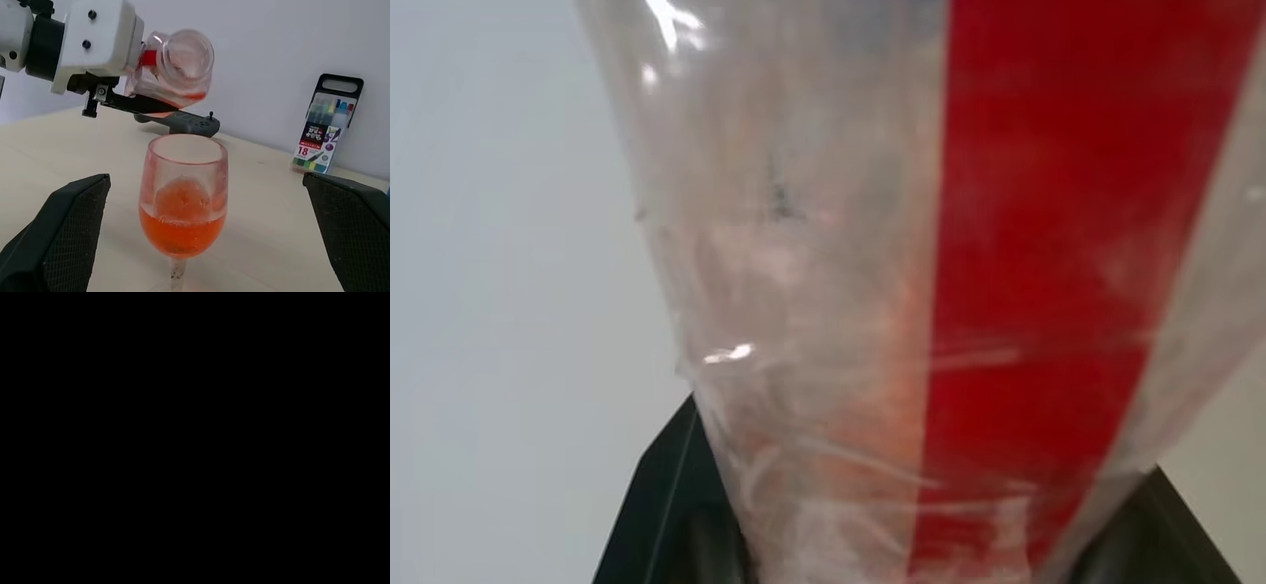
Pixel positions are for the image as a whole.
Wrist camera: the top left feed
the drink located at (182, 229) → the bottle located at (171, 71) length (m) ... 0.115
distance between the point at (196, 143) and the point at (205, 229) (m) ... 0.066
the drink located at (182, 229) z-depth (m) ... 0.211
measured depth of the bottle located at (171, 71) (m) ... 0.209
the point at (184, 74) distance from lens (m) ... 0.213
